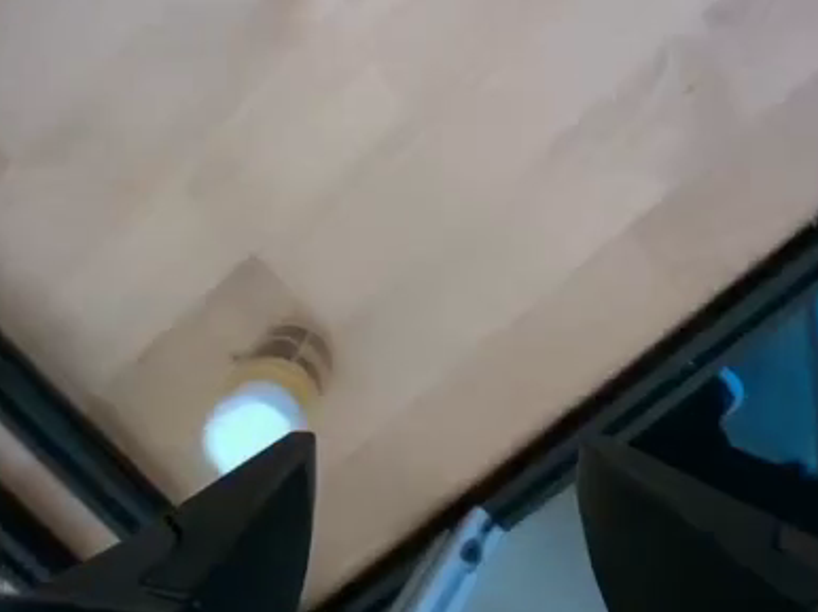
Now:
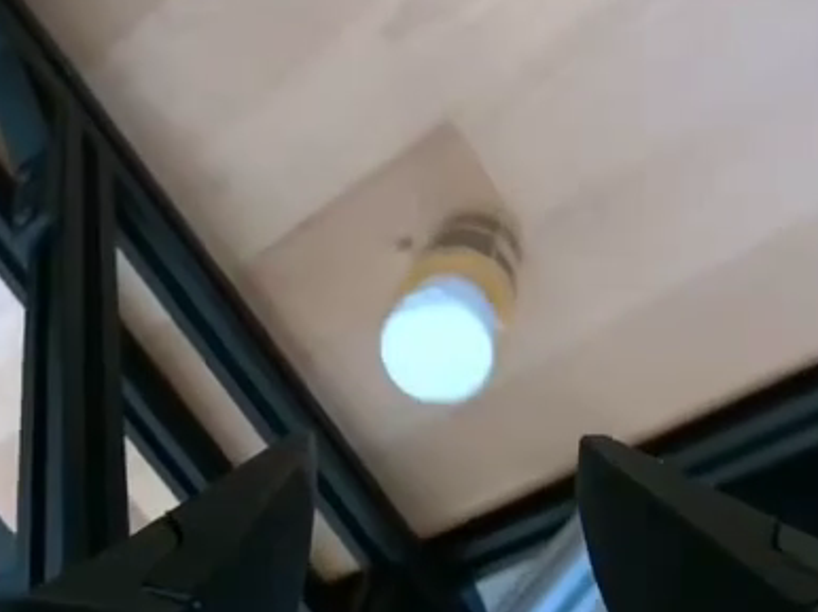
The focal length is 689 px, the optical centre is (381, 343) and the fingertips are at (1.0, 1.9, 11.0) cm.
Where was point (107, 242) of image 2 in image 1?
out of view
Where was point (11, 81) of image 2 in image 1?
out of view
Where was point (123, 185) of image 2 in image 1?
out of view
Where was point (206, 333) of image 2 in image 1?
[67, 463]
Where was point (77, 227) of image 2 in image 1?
out of view
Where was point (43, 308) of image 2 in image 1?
out of view
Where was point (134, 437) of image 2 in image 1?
out of view
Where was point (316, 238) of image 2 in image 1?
[156, 364]
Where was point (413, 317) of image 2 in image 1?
[226, 420]
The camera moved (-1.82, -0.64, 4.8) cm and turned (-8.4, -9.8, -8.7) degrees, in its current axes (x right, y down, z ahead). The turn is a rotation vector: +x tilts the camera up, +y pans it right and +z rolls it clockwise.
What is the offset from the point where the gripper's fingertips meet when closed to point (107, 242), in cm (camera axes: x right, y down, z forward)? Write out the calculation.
In image 1: out of view, so can't triangulate
Depth ~ 22.9 cm
Right of the camera = (x - centre x) * depth / focal length = (107 - 381) * 22.9 / 689 = -9.1 cm
Down from the camera = (y - centre y) * depth / focal length = (242 - 343) * 22.9 / 689 = -3.4 cm
Offset = (right, down, depth) - fingertips = (-9.1, -3.4, 22.9) - (1.0, 1.9, 11.0) = (-10.1, -5.3, 11.9) cm
Would the fingertips close on that exact spot? no
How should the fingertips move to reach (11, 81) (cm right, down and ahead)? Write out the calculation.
In image 1: out of view, so can't triangulate
Depth ~ 23.7 cm
Right of the camera ~ -12.9 cm
Down from the camera ~ -9.1 cm
Offset = (right, down, depth) - fingertips = (-12.9, -9.1, 23.7) - (1.0, 1.9, 11.0) = (-13.9, -11.0, 12.7) cm
Would the fingertips close on that exact spot? no
